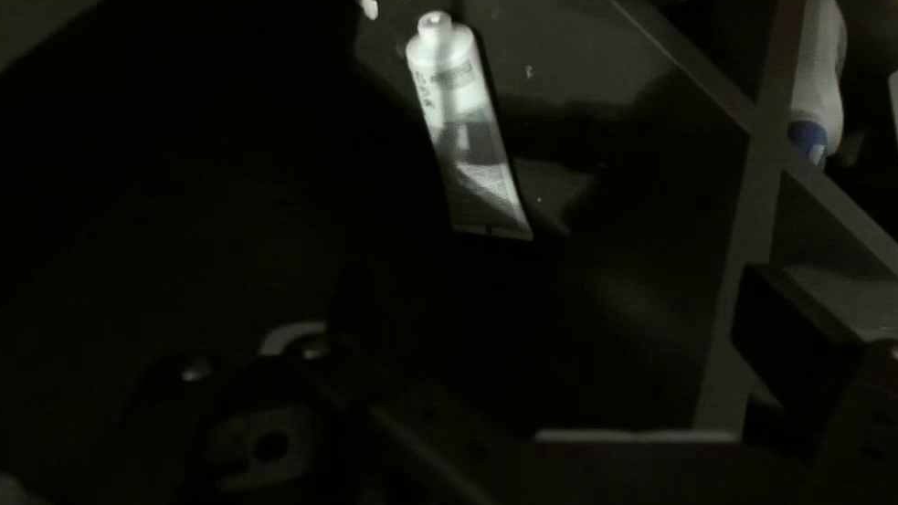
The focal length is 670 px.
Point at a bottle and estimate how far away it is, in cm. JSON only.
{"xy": [443, 56], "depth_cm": 29.8}
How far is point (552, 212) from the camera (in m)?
0.365
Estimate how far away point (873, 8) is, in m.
0.461
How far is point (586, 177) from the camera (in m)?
0.337
